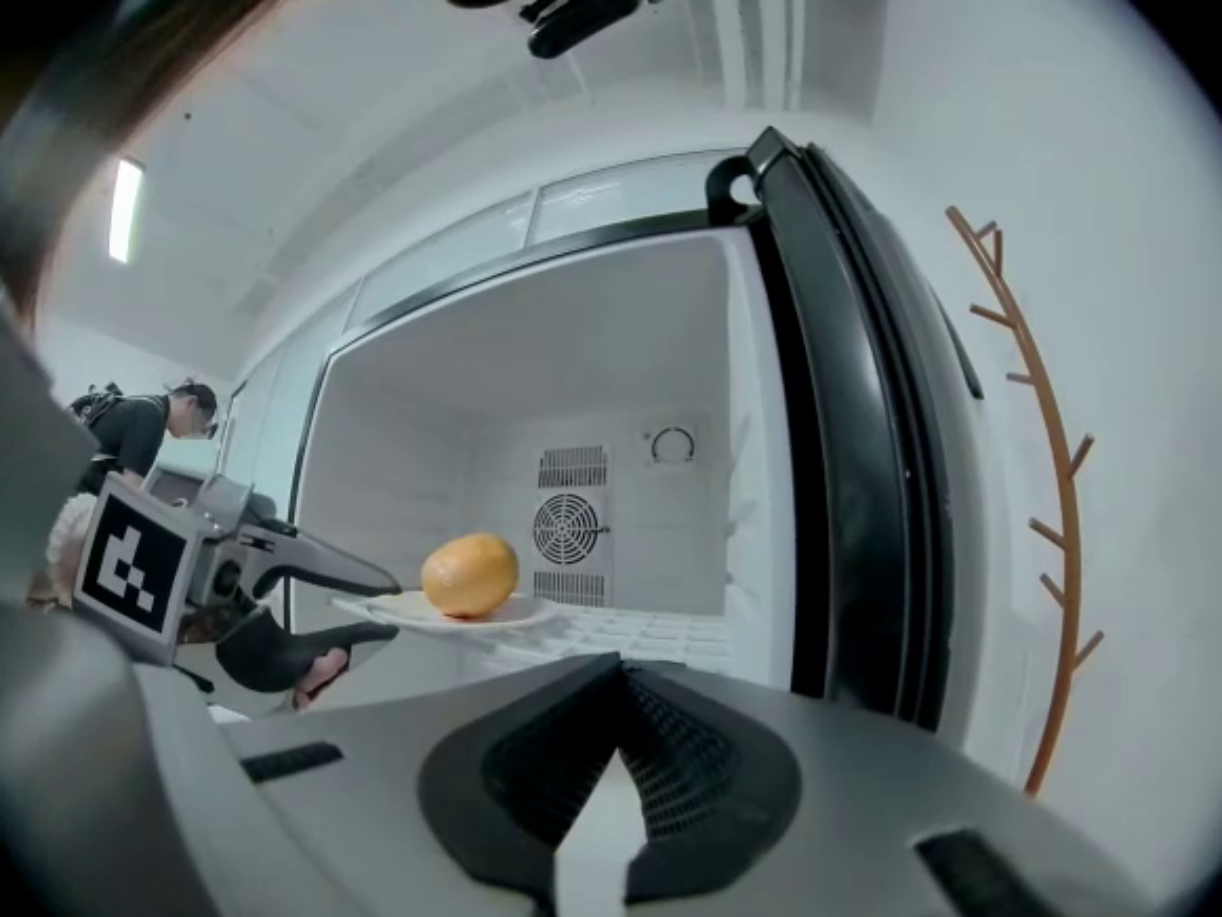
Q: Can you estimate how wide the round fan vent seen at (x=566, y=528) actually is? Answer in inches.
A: 3.1
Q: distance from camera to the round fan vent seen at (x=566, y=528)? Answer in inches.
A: 13.7
